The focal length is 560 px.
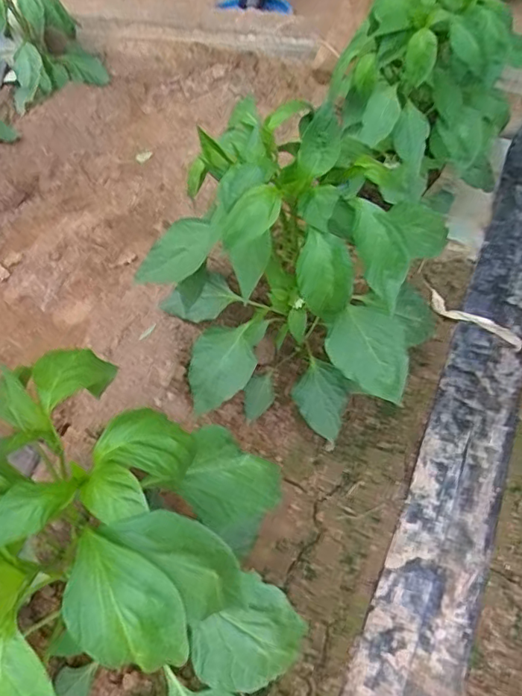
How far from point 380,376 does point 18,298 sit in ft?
2.380

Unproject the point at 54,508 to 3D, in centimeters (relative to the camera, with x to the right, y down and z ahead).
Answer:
(-12.8, 10.0, 34.7)

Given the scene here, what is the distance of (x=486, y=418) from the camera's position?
822 mm

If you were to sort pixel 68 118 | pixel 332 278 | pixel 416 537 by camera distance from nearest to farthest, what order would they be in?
pixel 332 278 → pixel 416 537 → pixel 68 118

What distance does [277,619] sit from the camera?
0.471 m

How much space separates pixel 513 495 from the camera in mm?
743

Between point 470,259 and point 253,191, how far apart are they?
24.68 inches

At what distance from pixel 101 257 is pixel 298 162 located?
0.637 m

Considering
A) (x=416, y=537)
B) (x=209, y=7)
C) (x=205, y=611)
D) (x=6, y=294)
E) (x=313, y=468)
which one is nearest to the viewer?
(x=205, y=611)

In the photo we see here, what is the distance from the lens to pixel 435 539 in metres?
0.713

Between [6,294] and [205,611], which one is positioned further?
[6,294]

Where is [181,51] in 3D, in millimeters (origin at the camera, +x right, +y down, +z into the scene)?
(-215, -804, 1509)

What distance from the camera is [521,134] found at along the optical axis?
144.3 centimetres

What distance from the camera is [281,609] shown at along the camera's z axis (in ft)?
1.561

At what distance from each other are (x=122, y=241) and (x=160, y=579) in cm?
91.3

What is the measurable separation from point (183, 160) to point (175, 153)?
4.7 centimetres

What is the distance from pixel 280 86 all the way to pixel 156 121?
0.328 m

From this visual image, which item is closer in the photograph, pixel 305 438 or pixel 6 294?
pixel 305 438

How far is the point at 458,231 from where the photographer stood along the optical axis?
3.687ft

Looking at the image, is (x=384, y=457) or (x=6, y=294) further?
(x=6, y=294)

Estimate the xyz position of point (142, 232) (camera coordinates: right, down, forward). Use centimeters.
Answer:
(-24.4, -23.8, 114.5)

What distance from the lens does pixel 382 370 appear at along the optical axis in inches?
25.75

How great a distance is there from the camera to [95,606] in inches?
12.44
